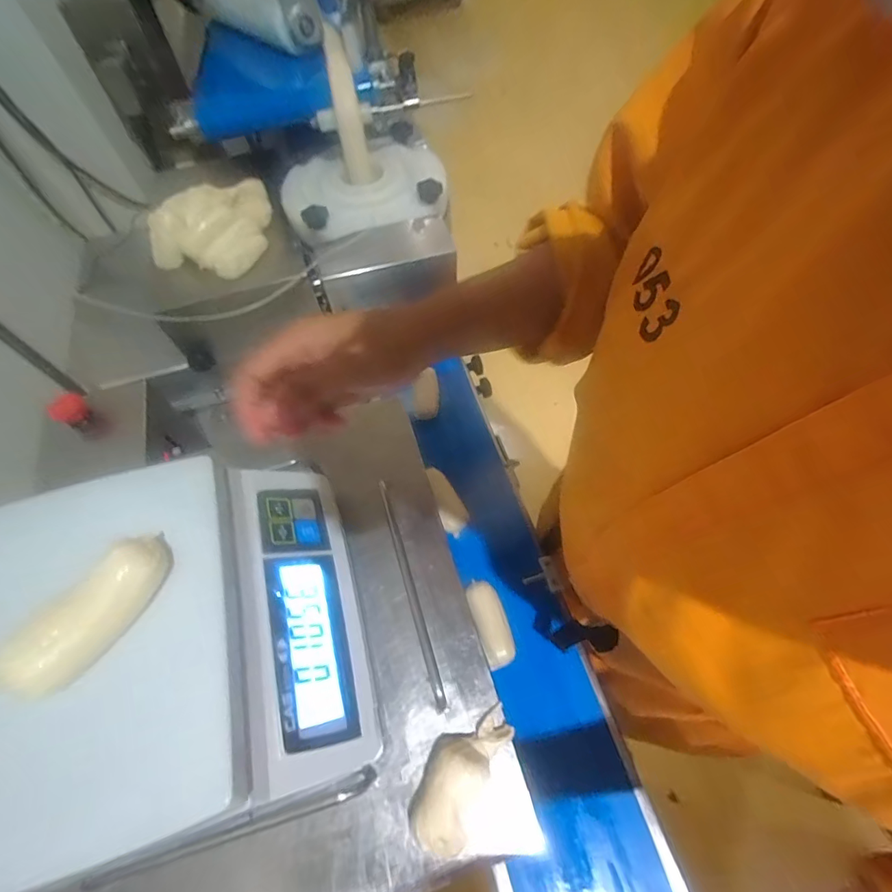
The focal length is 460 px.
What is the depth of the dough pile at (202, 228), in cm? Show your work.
Edge pixels: (146, 218), (272, 218)
Physical span ≈ 18.5 cm
Span in the image = 272 - 146 = 126 px
Distance from the camera = focal length · physical span / span in the image = 460 · 18.5 / 126 = 67.5 cm
